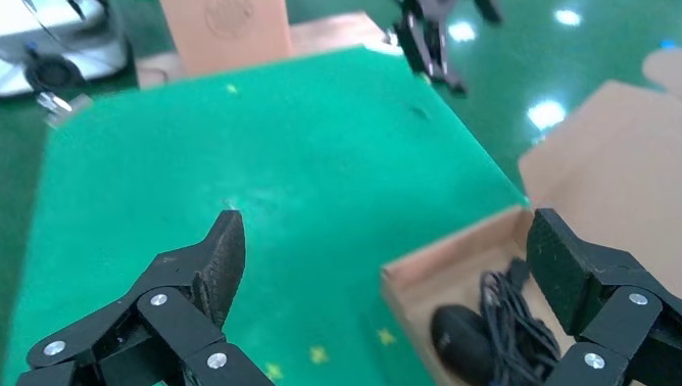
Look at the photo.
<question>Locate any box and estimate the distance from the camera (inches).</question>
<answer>column 416, row 268, 17.7 inches</answer>
